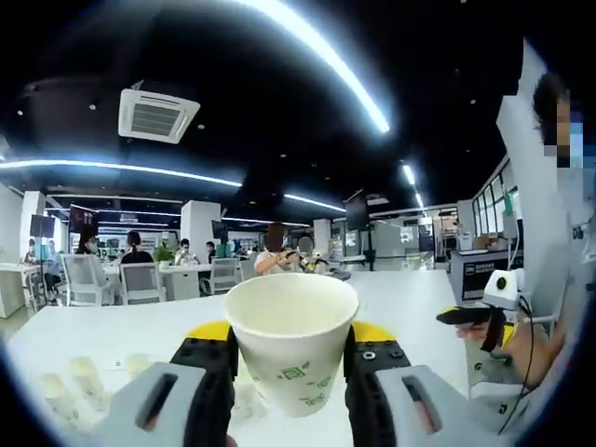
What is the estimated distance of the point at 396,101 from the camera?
5.990 feet

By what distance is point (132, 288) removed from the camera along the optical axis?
142.8 cm

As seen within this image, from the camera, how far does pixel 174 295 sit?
225.5 centimetres

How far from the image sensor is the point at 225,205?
5941 millimetres

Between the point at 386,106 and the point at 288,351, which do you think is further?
the point at 386,106

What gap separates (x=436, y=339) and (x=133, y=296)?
7.590 feet

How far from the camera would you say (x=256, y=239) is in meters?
6.012

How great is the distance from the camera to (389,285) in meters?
1.066

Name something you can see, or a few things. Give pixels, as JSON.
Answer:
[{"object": "white desk", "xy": [112, 331]}, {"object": "upright white cup", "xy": [291, 337]}]

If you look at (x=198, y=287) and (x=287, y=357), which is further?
(x=198, y=287)

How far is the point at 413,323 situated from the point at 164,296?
2150 millimetres

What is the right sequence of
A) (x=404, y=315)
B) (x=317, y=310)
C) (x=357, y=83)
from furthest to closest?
1. (x=357, y=83)
2. (x=404, y=315)
3. (x=317, y=310)

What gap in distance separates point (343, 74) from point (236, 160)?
244.5cm

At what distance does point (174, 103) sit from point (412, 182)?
5351 mm

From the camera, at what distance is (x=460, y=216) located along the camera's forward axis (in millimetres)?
5242

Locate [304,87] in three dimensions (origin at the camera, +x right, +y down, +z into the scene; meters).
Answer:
(0.086, -1.604, 1.709)

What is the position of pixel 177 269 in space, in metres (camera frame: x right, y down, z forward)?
(-1.673, 0.501, 2.379)

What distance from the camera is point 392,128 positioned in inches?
94.31
